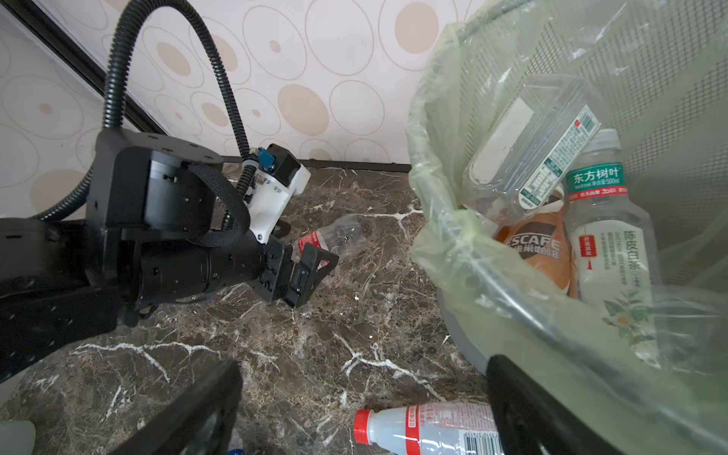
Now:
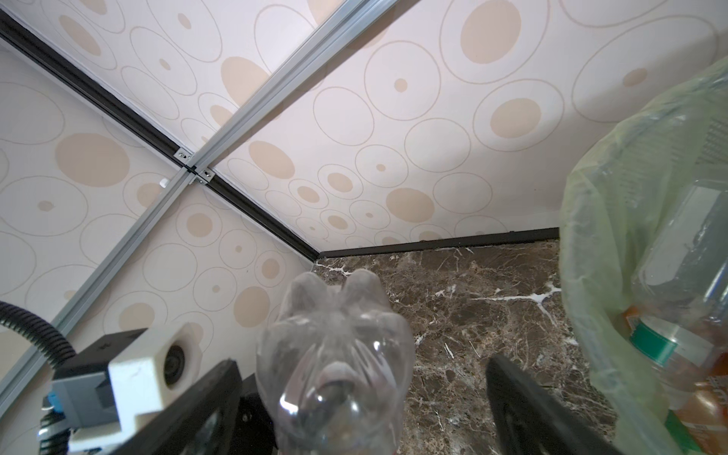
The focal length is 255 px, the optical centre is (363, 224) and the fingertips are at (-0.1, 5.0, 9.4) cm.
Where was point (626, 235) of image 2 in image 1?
[468, 127]
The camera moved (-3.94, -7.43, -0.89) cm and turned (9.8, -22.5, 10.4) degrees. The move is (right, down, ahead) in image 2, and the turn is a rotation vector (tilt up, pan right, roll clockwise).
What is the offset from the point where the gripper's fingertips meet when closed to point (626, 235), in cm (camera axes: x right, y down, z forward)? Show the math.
Match in image 1: (468, 127)
Lens distortion: small
Without the rotation = (468, 127) rotated by (-9.8, 22.5, -10.4) degrees = (581, 125)
Shift in y = 125 − 235 = -110 px
Pixels from centre = 125 − 224 = -99 px
Depth = (focal length × move down − pixels from centre × move ahead) ÷ shift = (255 × (-7.43) − (-99) × (-0.89)) ÷ (-110) = (-1894.65 − 88.11) ÷ (-110) = -1982.76 ÷ (-110) = 18.0 cm
Right of the camera = (x − centre x) × depth ÷ focal length = (626 − 363) × 18.0 ÷ 255 = 18.6 cm
Down from the camera = (y − centre y) × depth ÷ focal length = (235 − 224) × 18.0 ÷ 255 = 0.8 cm
From the fingertips = (right, down, depth) − fingertips = (18.6, 0.8, 18.0) − (-0.1, 5.0, 9.4) = (18.7, -4.2, 8.6) cm
Between the fingers? no
